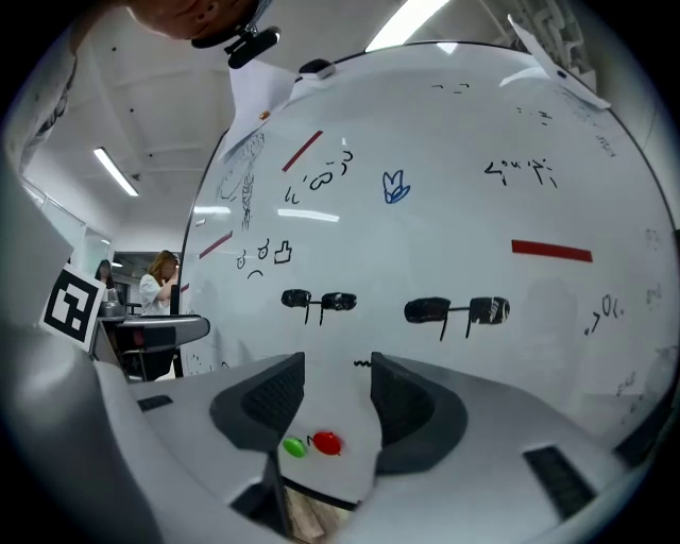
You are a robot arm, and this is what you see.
Looking at this photo, what's the depth of pixel (222, 357)? In centimeters, please. Tell me briefly.
Estimated at 19.4 cm.

How far off is pixel (256, 232) from whoever took this picture? In centimeters, please. Tell me briefly.
That's 19.6 cm.

which of pixel (208, 197) and pixel (426, 310) does the camera see from farther away
Tell me briefly.
Pixel (208, 197) is further away.

